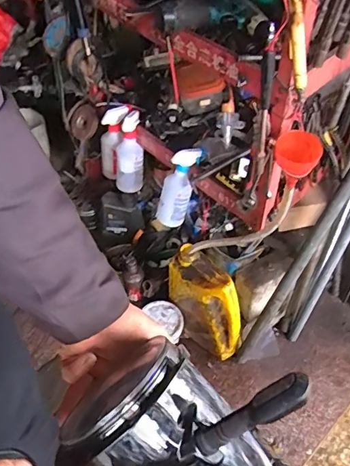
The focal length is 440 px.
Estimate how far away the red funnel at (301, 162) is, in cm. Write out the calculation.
Edge pixels: (294, 129), (294, 186)
True span: about 10.3 cm
Span in pixels = 186 - 129 = 57 px
Distance = focal length * true span / span in pixels = 440 * 10.3 / 57 = 79.5 cm
